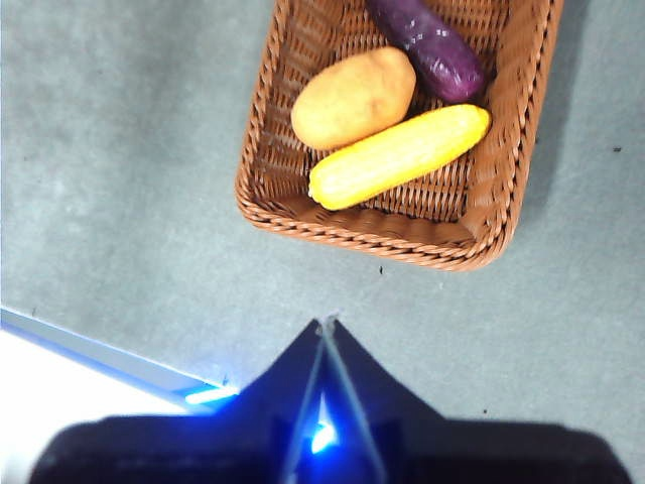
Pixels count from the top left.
Q: Range to the eggplant at <429, 45>? No need to be exact. Don't use digits.
A: Thirty-one centimetres
Q: The point at <102, 298>: less than 60 centimetres from camera? Write 1 for yes and 0 for no.
A: 1
Q: does the point at <85, 225> sit closer to the lens than the point at <463, 95> does
Write 1 for yes and 0 for no.
A: 0
Q: What's the camera depth reading for the point at <106, 153>? No need to be exact. Don't use digits.
A: Forty-four centimetres
Q: How far off is the point at <621, 168> from whoever took this picture? No need to be exact. Don't use digits.
A: Thirty-two centimetres
Q: How much is the distance from the point at <458, 63> to the eggplant at <429, 45>? No need to be exact. Don't use digits.
A: Two centimetres
